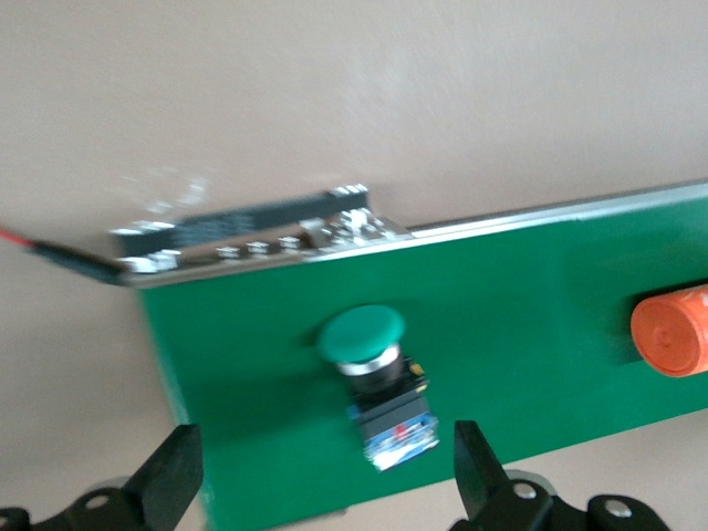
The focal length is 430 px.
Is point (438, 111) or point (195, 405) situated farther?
point (438, 111)

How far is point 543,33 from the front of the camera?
26.7cm

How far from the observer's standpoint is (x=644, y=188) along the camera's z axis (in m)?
0.316

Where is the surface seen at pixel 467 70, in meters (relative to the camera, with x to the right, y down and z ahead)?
(0.068, -0.124, 0.263)

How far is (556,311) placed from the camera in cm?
24.1

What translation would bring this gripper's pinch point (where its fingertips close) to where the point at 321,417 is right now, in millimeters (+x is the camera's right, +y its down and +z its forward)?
(-9, 16, 63)

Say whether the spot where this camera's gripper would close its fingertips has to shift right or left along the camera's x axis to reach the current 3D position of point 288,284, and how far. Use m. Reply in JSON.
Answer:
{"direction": "left", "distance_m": 0.023}

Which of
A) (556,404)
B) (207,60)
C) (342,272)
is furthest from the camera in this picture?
(556,404)

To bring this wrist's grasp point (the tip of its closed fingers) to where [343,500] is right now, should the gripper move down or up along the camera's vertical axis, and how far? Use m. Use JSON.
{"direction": "down", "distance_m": 0.069}

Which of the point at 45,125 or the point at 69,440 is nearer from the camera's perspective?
the point at 45,125

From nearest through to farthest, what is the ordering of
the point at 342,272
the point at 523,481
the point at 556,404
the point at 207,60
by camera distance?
the point at 523,481
the point at 342,272
the point at 207,60
the point at 556,404

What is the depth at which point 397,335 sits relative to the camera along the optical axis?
214 millimetres

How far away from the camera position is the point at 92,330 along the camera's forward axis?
0.847 ft

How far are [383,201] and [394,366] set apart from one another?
0.365ft

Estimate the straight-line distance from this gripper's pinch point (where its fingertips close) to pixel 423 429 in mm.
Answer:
66

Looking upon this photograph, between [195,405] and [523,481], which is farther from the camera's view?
[195,405]

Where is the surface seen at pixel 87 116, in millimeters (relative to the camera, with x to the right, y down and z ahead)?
(-144, -82, 226)

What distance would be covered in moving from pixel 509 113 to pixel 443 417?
0.195 meters

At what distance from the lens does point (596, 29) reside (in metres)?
0.273

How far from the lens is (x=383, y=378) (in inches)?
8.26

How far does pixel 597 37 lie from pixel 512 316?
7.64 inches

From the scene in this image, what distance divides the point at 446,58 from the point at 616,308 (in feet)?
0.592

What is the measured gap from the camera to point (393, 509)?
35.2cm

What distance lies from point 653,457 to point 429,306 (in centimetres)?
33.8

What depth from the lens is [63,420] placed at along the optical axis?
27.0 centimetres

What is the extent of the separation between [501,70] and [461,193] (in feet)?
0.260

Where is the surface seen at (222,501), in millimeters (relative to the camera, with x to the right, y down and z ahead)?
(-73, 125, 230)
